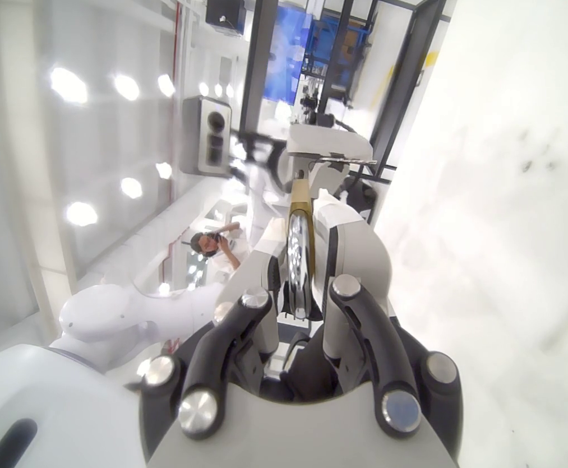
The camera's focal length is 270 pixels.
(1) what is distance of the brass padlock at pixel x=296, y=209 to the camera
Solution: 12.4 cm
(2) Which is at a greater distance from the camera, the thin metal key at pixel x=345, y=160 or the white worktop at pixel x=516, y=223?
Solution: the white worktop
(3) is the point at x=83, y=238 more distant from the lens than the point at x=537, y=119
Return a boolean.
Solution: true
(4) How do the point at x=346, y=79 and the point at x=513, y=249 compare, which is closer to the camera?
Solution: the point at x=513, y=249
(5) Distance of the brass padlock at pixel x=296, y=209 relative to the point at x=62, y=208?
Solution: 463.9 cm
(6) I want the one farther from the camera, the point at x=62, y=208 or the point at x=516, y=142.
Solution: the point at x=62, y=208
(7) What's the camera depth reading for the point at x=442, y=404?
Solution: 6.2 cm
